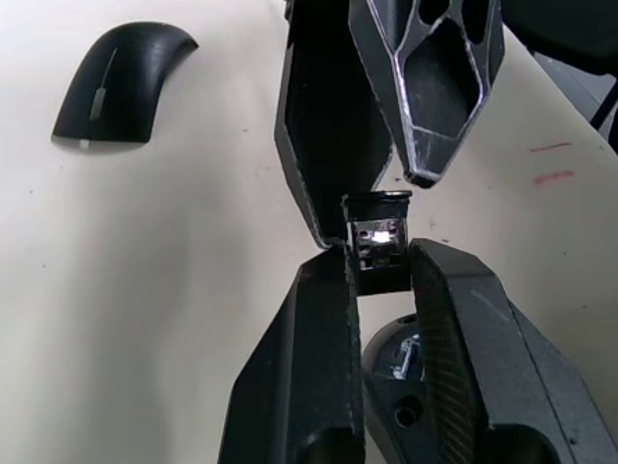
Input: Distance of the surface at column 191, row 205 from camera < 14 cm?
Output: No.
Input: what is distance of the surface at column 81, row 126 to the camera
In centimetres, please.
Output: 30.3 cm.
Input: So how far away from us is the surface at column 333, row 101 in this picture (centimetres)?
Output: 14.2 cm.
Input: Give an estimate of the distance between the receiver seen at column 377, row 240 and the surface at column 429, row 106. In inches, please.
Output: 1.2 in.
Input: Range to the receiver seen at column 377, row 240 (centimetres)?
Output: 10.4 cm.
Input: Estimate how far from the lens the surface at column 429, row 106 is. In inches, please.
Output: 3.3 in.
